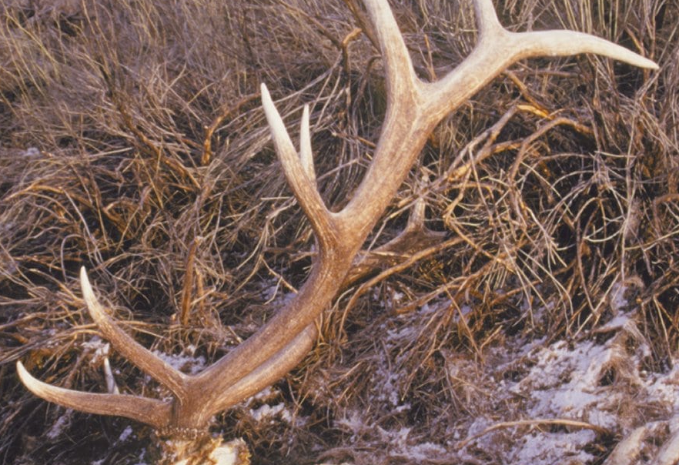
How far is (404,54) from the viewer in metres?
2.39

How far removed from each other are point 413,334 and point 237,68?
5.91ft

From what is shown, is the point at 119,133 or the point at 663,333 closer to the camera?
the point at 663,333

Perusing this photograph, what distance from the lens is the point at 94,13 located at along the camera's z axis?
582 centimetres

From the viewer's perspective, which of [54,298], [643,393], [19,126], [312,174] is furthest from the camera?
[19,126]

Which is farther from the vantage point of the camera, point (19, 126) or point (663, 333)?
point (19, 126)

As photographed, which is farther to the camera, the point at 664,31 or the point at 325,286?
the point at 664,31

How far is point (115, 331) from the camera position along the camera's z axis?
2575 mm

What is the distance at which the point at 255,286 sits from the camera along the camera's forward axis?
4.13m

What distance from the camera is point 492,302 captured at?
3.60m

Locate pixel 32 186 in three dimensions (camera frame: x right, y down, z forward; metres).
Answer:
(-1.34, -0.20, 4.27)

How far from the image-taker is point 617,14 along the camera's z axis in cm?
366

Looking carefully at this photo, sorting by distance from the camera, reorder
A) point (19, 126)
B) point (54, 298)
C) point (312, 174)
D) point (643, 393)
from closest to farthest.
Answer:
point (312, 174) < point (643, 393) < point (54, 298) < point (19, 126)

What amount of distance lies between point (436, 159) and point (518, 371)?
41.3 inches

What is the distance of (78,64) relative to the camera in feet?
16.9

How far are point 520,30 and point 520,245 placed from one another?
41.7 inches

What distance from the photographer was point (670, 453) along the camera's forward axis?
8.76ft

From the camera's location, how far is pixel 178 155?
4438mm

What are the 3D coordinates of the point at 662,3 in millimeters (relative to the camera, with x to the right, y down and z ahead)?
(1372, -979, 3751)

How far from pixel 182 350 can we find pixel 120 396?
1076 millimetres

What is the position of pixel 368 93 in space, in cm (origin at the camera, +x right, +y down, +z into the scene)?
(15, -66, 437)

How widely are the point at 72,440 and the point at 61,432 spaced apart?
0.20ft

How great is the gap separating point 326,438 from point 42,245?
5.94 feet
